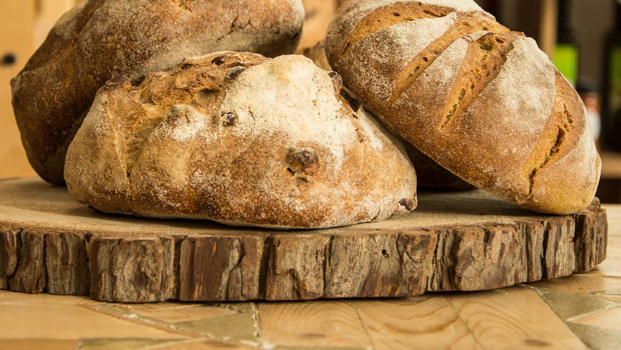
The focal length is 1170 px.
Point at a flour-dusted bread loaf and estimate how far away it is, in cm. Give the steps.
Pixel: (238, 147)
Edges: (76, 135), (408, 161)
Apparent size = √((408 - 76)² + (161 - 135)²) = 333 px
Physical size ≈ 21.0 cm
Distance = focal length · physical size / apparent size = 1170 · 21.0 / 333 = 73.8 cm
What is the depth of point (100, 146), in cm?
75.8
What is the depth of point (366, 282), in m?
0.708
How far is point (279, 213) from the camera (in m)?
0.711
